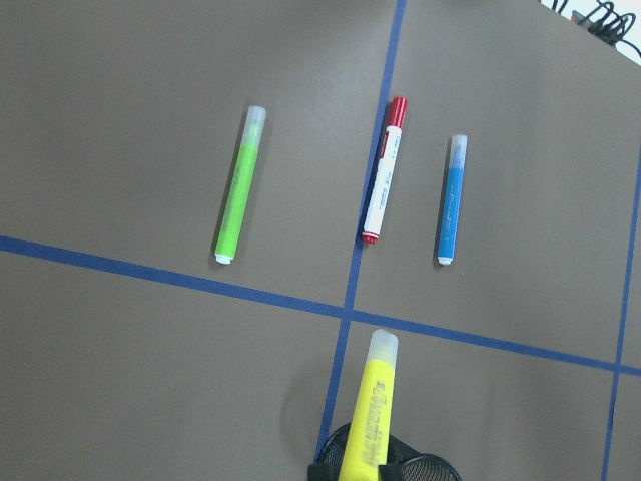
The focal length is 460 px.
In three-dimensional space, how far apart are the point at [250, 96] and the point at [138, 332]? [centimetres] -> 21.6
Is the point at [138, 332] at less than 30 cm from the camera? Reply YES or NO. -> NO
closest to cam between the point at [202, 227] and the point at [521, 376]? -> point at [202, 227]
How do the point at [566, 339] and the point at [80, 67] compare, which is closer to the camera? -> point at [80, 67]
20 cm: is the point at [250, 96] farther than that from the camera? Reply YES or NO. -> YES
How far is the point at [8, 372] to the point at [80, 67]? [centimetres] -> 22.7
